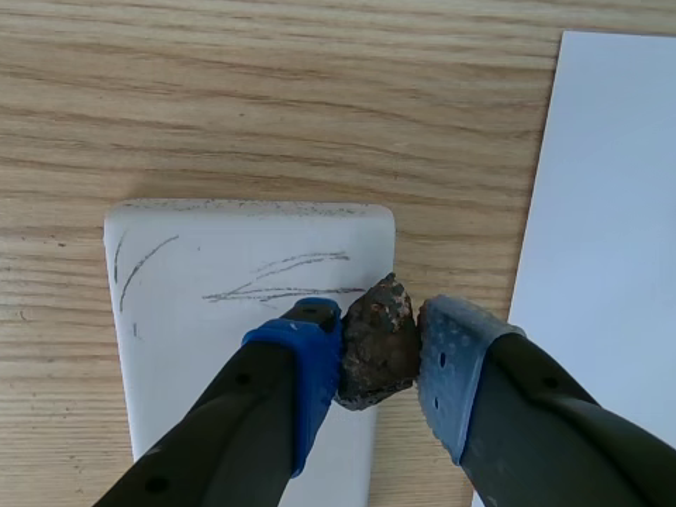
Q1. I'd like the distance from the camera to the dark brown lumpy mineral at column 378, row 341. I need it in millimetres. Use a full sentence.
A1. Seen from the camera, the dark brown lumpy mineral at column 378, row 341 lies at a depth of 134 mm.

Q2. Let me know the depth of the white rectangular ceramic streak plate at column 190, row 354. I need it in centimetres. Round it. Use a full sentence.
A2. The camera is separated from the white rectangular ceramic streak plate at column 190, row 354 by 12 cm.

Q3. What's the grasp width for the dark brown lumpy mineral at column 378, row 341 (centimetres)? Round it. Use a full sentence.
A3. The real width of the dark brown lumpy mineral at column 378, row 341 is roughly 2 cm.

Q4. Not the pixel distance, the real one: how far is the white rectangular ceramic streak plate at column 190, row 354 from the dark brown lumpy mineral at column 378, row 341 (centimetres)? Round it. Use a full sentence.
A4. The distance separating the white rectangular ceramic streak plate at column 190, row 354 and the dark brown lumpy mineral at column 378, row 341 is roughly 4 cm.

